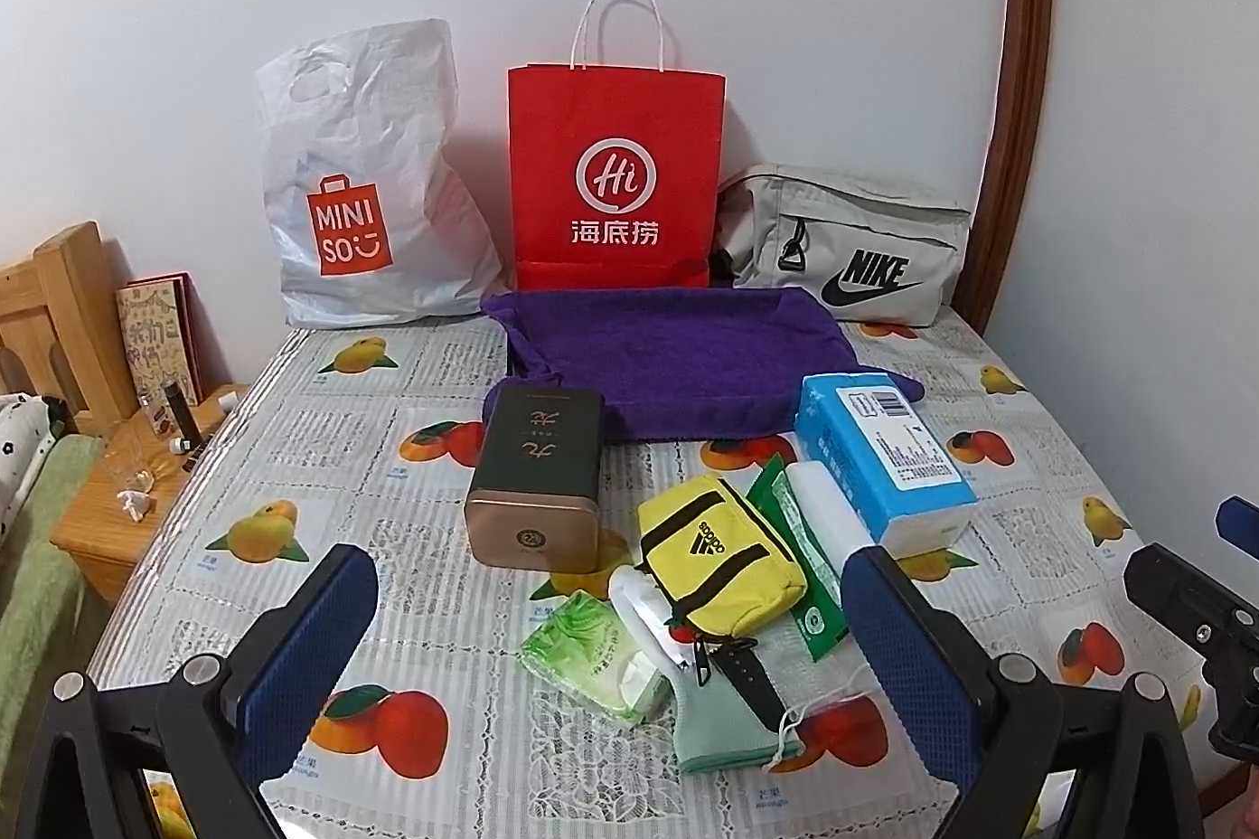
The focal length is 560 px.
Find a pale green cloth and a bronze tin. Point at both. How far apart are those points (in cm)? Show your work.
Pale green cloth: pixel (726, 734), depth ~ 24.8 cm
Bronze tin: pixel (540, 478), depth ~ 33.1 cm
Gap across the image ~ 16.5 cm
Depth gap = 33.1 - 24.8 = 8.3 cm
Straight-line distance = sqrt(gap across the image**2 + depth gap**2) = sqrt(16.5**2 + 8.3**2) = 18.5 cm
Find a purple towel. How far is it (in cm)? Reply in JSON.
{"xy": [664, 356], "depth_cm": 55.8}
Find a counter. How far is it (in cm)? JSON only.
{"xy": [456, 786], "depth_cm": 22.5}
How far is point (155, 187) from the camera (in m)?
0.595
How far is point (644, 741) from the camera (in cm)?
25.5
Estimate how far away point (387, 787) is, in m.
0.217
